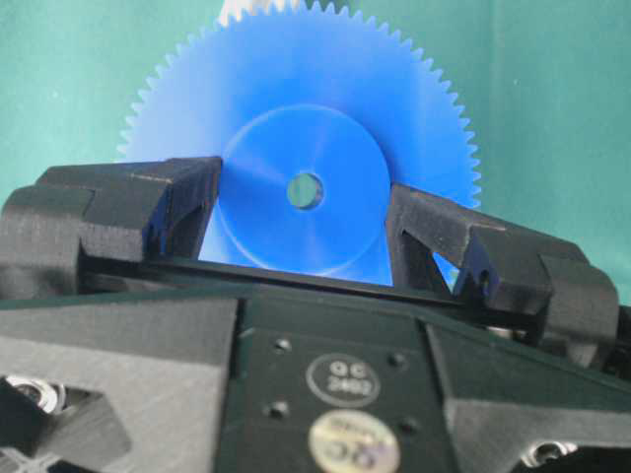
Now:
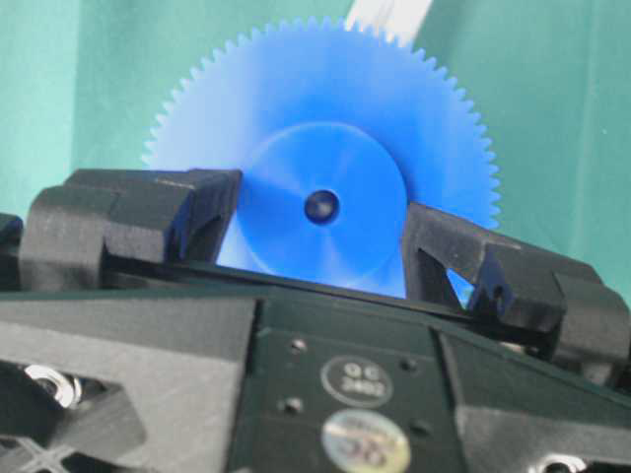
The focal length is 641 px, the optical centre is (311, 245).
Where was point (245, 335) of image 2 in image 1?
moved
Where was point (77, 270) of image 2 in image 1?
moved
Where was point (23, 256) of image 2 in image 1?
moved
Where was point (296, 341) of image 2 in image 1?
moved
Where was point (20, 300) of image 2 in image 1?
moved
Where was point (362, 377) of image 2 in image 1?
moved
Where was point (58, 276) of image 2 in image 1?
moved
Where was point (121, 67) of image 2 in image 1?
out of view
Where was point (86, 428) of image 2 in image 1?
moved
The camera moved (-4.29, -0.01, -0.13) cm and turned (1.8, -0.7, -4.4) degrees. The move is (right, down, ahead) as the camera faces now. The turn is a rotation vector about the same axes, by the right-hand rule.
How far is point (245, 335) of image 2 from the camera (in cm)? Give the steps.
Same point in image 1: it moved, so can't triangulate
Depth ≈ 9.3 cm
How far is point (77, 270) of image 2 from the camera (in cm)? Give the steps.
Same point in image 1: it moved, so can't triangulate
Depth ≈ 11.4 cm
